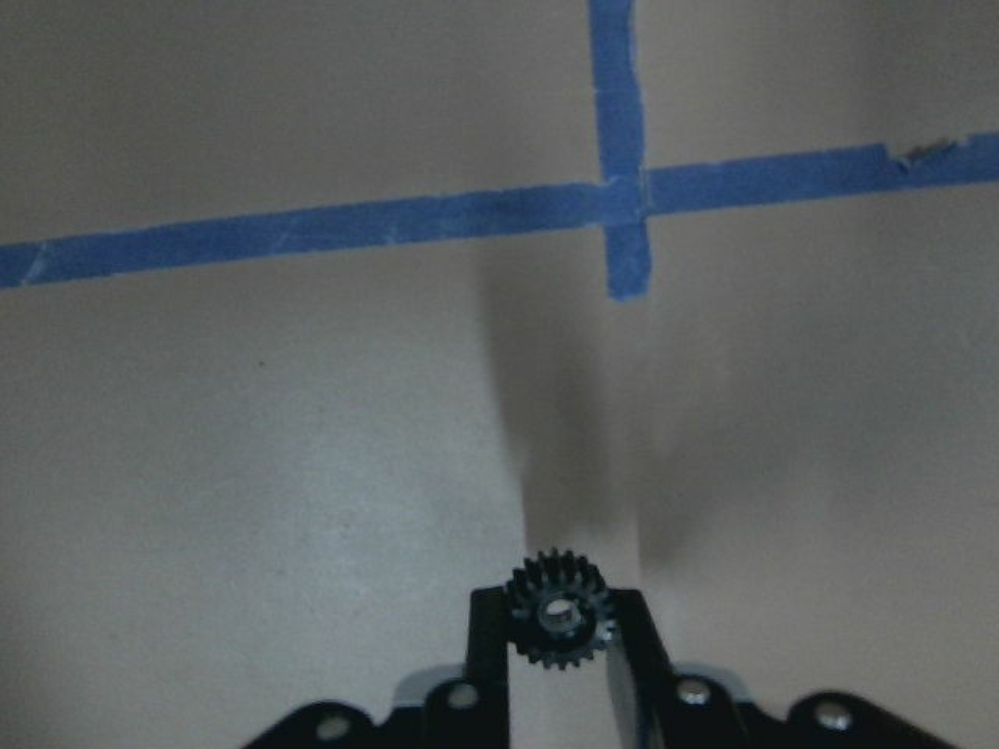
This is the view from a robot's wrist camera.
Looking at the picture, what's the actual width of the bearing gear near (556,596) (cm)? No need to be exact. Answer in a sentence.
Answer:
The physical width of the bearing gear near (556,596) comes out to 2 cm.
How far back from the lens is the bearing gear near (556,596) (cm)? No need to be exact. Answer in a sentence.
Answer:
The bearing gear near (556,596) appears at a camera distance of 15 cm.
